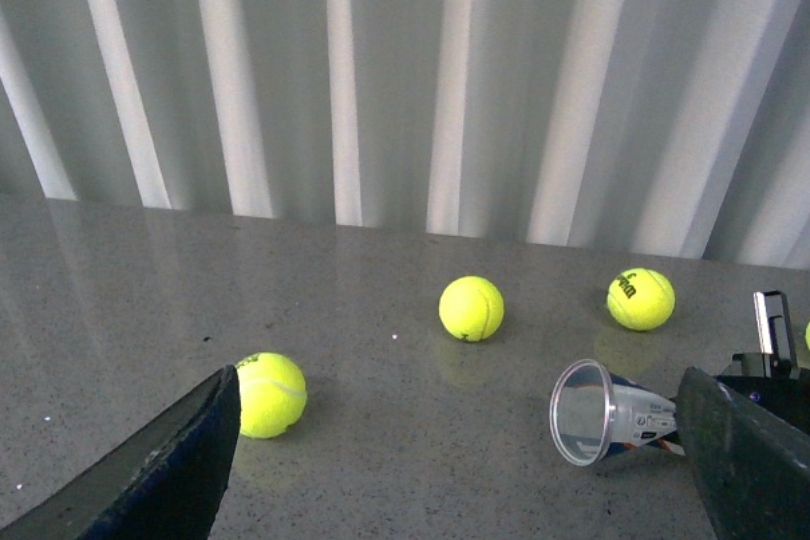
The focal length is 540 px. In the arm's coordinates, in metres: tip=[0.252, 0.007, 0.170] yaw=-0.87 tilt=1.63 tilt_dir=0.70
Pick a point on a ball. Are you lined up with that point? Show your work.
Ball: at (473, 302)
Spot straight below the gripper: below the picture
Gap right in the picture ≈ 0.067 m
Gap up in the picture ≈ 0.382 m
Picture right, in the arm's axes = (cos(yaw), sin(yaw)) = (cos(-0.87), sin(-0.87)) = (0.645, -0.764)
Picture up, in the arm's axes = (-sin(yaw), cos(yaw)) = (0.764, 0.645)
Move = gap right * picture right + gap up * picture up = 0.067 * (0.645, -0.764) + 0.382 * (0.764, 0.645) = (0.335, 0.195) m
Goal = tip + move = (0.252, 0.007) + (0.335, 0.195) = (0.587, 0.202) m
Length of the move = sqrt(0.335^2 + 0.195^2) = 0.388 m
Lined up (within 0.02 m)? 0.388 >= 0.02, so no
